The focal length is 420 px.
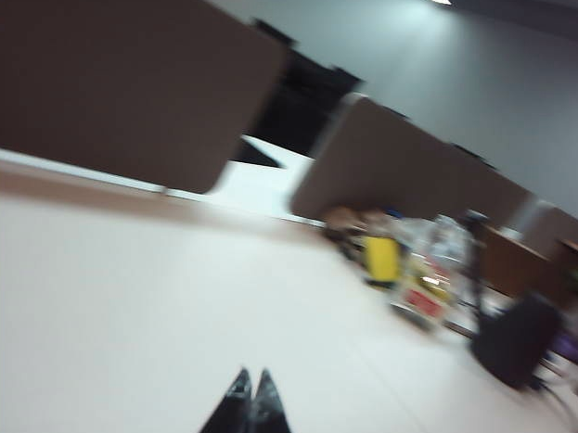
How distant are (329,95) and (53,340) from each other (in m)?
2.74

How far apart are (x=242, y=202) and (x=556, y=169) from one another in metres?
4.06

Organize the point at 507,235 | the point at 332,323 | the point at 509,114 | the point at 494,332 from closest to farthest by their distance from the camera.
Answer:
the point at 332,323
the point at 494,332
the point at 507,235
the point at 509,114

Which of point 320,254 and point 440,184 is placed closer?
point 320,254

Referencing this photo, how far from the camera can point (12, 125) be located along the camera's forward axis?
2.033ft

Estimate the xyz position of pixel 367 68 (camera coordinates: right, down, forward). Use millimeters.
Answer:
(984, -1853, 5264)

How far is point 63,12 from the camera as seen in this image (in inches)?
22.41

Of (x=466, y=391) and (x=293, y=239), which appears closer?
(x=466, y=391)

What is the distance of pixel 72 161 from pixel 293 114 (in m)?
2.30

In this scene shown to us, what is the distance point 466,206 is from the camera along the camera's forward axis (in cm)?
135.7

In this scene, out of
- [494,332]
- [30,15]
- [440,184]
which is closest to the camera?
[30,15]

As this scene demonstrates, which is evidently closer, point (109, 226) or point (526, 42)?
point (109, 226)

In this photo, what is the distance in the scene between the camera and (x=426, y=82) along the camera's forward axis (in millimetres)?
5111

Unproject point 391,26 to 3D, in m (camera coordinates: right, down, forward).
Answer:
(1.250, -2.310, 5.131)

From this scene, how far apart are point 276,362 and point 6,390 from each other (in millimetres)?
297

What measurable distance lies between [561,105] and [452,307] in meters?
4.16

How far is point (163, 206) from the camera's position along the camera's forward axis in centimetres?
78.7

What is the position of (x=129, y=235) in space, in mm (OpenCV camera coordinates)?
(-242, 28, 645)

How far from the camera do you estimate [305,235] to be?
3.354 feet

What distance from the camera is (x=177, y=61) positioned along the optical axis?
0.68 metres

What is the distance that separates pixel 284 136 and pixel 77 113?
2.33 m

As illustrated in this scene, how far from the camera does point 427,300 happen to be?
2.845ft

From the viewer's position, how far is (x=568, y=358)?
45.21 inches
